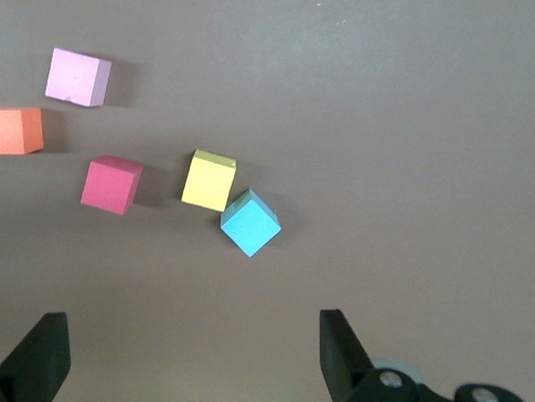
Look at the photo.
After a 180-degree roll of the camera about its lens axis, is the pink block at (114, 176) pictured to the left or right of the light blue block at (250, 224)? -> right
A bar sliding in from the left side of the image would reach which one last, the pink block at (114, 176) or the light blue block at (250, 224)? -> the light blue block
